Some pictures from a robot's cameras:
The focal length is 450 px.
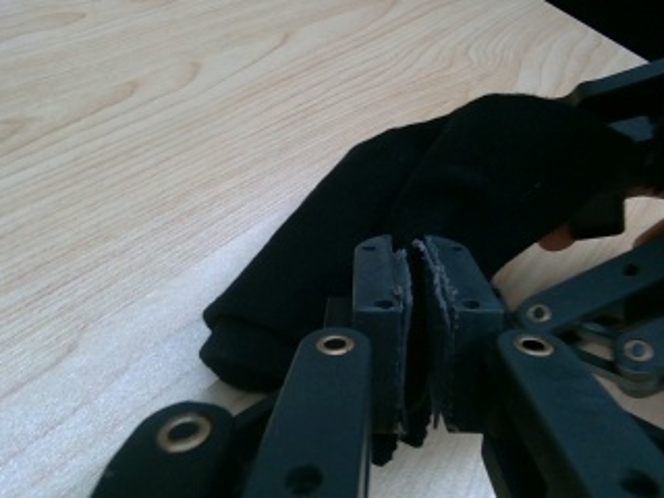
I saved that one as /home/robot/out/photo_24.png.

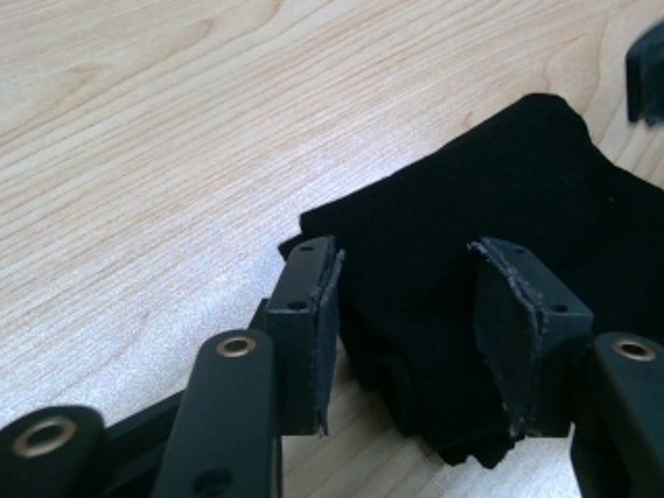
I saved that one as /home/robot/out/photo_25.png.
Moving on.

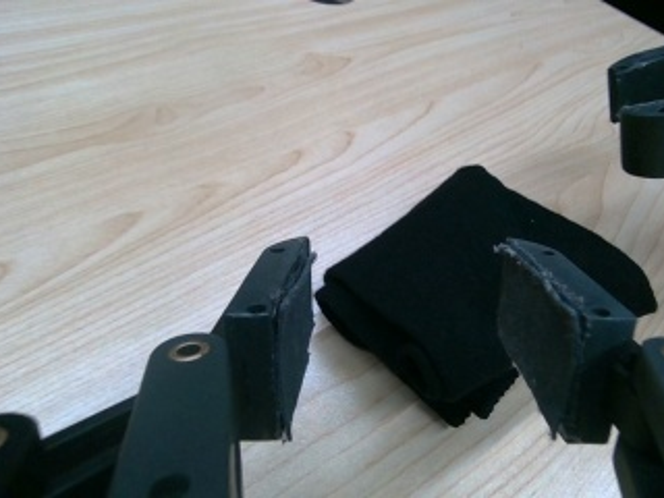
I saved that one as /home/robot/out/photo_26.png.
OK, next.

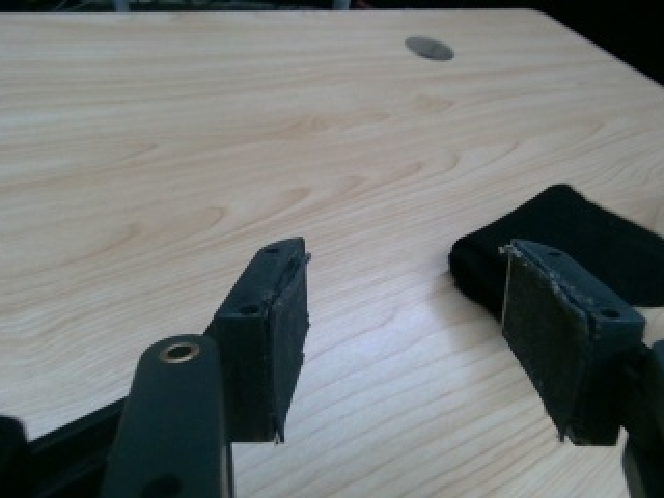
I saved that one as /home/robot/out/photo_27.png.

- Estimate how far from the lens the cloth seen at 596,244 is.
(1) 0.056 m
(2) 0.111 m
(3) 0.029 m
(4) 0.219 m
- (4) 0.219 m
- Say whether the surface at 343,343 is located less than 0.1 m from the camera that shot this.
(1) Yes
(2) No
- (2) No
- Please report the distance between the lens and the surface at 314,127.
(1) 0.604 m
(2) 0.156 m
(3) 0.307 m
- (3) 0.307 m
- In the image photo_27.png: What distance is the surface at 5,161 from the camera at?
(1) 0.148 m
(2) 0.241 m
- (2) 0.241 m
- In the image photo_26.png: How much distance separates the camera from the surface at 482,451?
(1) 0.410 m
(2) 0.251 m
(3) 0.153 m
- (3) 0.153 m
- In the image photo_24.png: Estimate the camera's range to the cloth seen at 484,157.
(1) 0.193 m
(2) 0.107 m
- (2) 0.107 m
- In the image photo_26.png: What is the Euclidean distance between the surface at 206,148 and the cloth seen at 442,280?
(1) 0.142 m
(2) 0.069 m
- (1) 0.142 m
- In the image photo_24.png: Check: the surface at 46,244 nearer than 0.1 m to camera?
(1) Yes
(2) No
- (2) No
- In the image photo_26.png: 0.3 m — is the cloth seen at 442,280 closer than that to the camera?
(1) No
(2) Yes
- (2) Yes
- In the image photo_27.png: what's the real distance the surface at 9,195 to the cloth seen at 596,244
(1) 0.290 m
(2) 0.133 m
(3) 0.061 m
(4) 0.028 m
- (1) 0.290 m
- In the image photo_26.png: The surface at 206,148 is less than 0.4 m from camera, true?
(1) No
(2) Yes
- (2) Yes
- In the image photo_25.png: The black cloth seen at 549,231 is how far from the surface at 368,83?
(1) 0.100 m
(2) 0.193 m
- (1) 0.100 m
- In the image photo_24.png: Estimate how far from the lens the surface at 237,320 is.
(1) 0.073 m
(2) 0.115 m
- (2) 0.115 m
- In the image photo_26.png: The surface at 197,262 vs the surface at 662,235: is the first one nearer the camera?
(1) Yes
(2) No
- (1) Yes
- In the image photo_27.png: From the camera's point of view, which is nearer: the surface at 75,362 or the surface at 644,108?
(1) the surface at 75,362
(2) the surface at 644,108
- (1) the surface at 75,362
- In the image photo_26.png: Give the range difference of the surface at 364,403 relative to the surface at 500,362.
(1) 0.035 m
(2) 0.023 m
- (2) 0.023 m
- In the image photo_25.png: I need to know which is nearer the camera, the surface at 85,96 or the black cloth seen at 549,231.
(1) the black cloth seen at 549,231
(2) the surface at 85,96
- (1) the black cloth seen at 549,231
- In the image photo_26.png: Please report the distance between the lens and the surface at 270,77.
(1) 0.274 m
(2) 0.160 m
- (1) 0.274 m
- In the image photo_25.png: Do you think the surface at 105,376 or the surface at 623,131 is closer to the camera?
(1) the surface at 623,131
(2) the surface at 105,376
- (2) the surface at 105,376
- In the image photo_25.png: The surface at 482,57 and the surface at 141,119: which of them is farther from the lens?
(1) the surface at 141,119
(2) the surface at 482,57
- (2) the surface at 482,57
